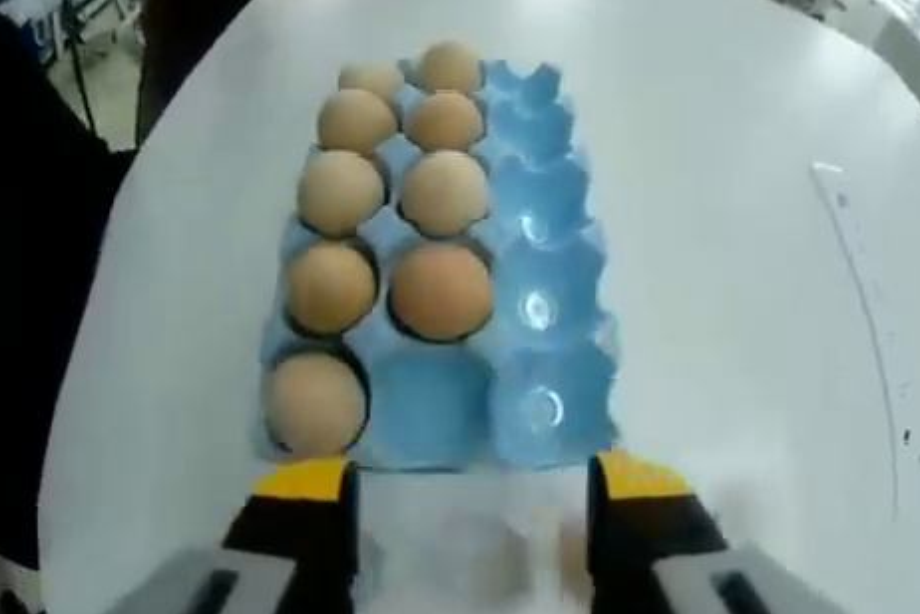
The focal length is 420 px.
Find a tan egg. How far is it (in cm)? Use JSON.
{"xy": [333, 280], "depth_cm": 15.0}
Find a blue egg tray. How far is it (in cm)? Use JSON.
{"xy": [514, 395], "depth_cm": 15.3}
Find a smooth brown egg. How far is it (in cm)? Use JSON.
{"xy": [449, 120], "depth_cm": 19.6}
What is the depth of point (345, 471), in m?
0.09
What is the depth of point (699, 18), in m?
0.39
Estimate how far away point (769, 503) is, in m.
0.12
